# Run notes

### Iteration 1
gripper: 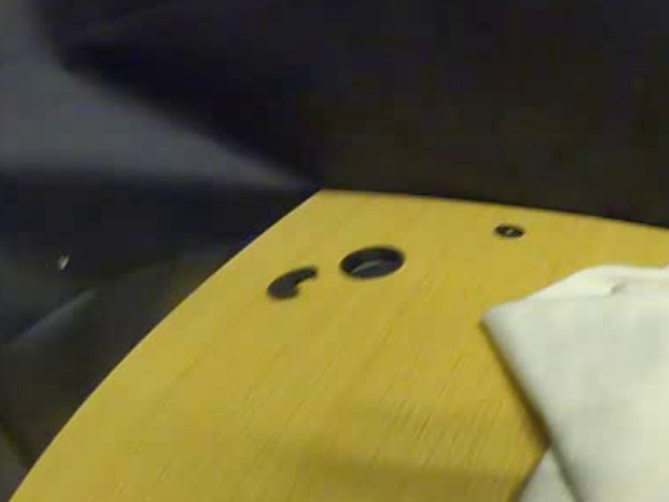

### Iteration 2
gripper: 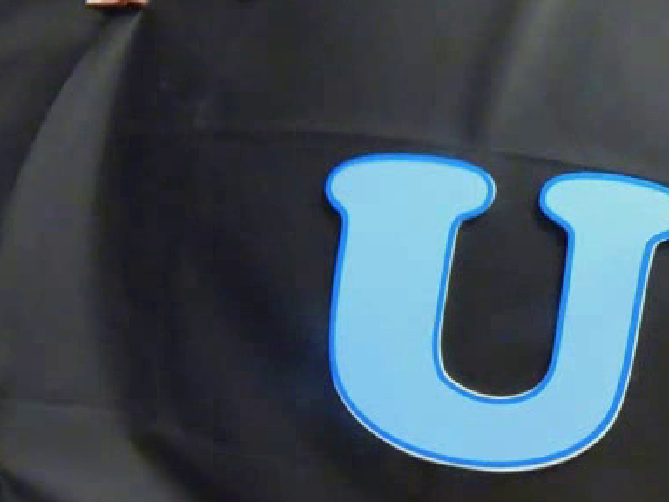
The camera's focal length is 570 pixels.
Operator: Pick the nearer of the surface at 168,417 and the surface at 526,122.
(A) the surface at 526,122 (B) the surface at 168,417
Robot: (A) the surface at 526,122
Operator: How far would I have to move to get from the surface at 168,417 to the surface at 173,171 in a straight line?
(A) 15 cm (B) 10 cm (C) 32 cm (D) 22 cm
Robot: (C) 32 cm
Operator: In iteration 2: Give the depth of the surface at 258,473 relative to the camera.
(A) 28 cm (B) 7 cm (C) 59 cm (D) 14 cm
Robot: (C) 59 cm
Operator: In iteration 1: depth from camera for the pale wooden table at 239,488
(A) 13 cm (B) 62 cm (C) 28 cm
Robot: (C) 28 cm
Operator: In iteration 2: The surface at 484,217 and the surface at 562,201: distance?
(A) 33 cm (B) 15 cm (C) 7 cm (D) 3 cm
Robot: (C) 7 cm
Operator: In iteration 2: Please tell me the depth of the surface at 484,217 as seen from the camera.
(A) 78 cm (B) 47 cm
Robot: (B) 47 cm
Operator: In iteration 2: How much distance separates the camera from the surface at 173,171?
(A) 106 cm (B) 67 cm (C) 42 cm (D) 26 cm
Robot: (B) 67 cm
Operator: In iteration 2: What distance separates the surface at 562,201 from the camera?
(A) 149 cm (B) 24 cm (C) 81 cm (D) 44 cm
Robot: (D) 44 cm
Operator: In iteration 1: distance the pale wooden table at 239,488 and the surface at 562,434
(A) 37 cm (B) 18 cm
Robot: (B) 18 cm
